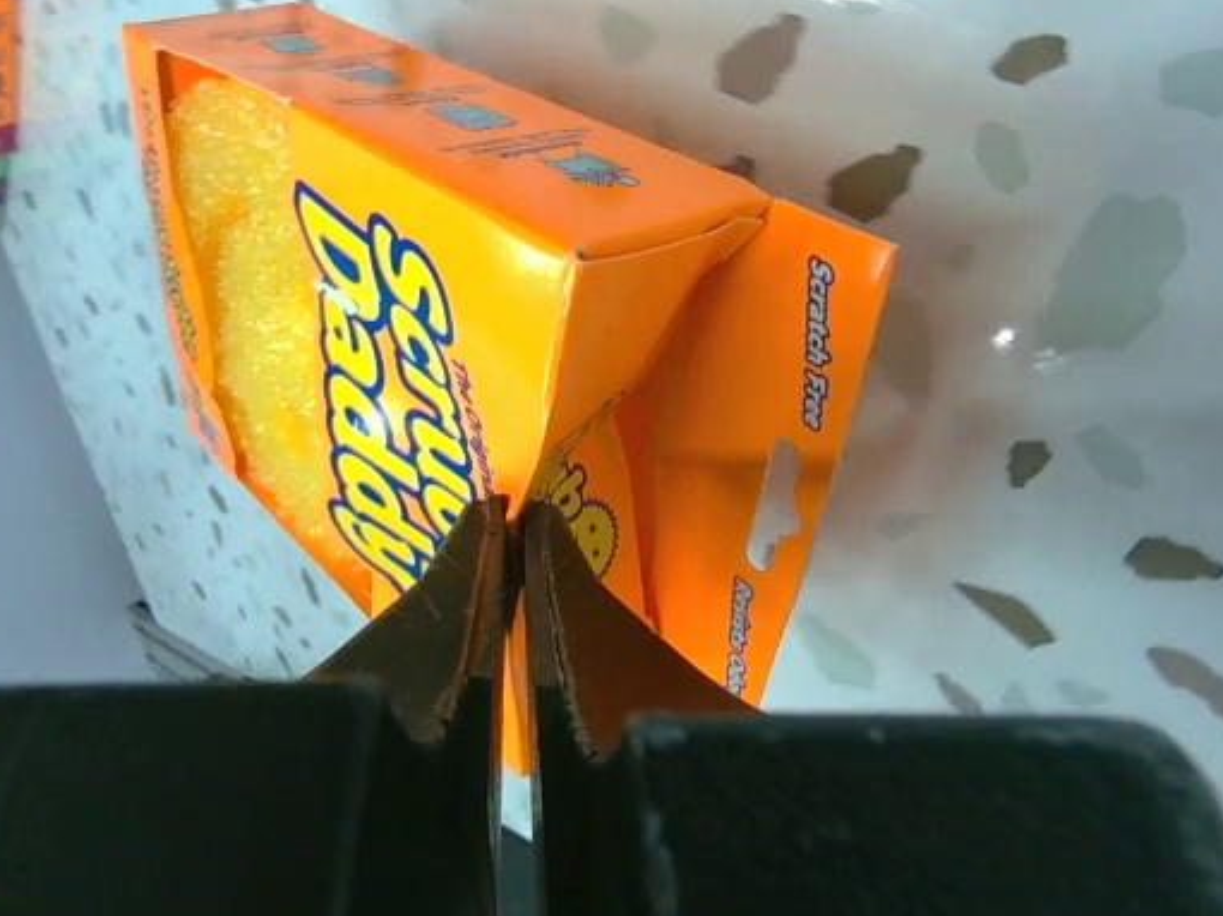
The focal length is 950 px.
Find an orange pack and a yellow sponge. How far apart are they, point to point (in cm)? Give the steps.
Orange pack: pixel (449, 291), depth ≈ 13.2 cm
Yellow sponge: pixel (226, 128), depth ≈ 16.8 cm
Gap across the image ≈ 5.5 cm
Depth gap = 16.8 − 13.2 = 3.6 cm
Total distance = √(gap across the image² + depth gap²) = √(5.5² + 3.6²) = 6.6 cm
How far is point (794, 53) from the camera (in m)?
0.163
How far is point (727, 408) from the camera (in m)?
0.148
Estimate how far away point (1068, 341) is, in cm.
14.5
